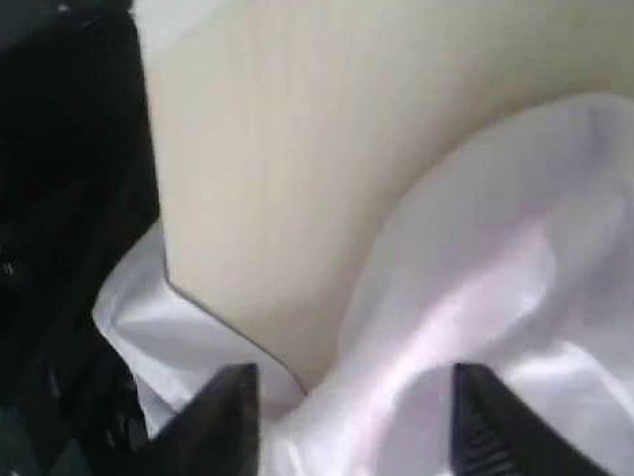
* **depth difference (the point at (177, 303) farther than the point at (487, 35)):** 0.11 meters.
* **depth difference (the point at (380, 285) farther than the point at (618, 413)):** 0.03 meters.
* **distance from camera to the point at (528, 288):** 0.15 meters.
* **the point at (621, 34) observed depth:** 0.15 meters.
